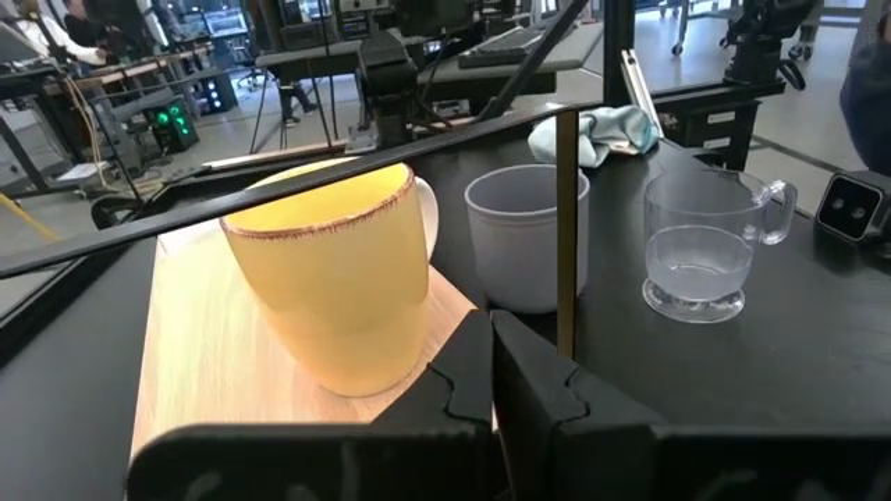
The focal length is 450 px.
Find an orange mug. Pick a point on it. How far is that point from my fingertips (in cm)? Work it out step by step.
Where the fingertips would meet: at (490, 333), depth ≈ 11.0 cm
Orange mug: at (332, 245), depth ≈ 17.4 cm
Ahead = object depth - fingertip depth = 17.4 - 11.0 = 6.4 cm
Right of the fingertips ≈ -5.5 cm
Down from the fingertips ≈ -2.3 cm
Distance = √(ahead² + right² + down²) = √(6.4² + (-5.5)² + (-2.3)²) = 8.7 cm
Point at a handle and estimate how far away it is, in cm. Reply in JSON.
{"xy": [777, 187], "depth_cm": 28.5}
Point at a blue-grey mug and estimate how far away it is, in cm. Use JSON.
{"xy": [511, 195], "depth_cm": 35.5}
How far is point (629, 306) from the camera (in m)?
0.333
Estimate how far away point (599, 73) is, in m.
0.845
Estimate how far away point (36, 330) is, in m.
0.425
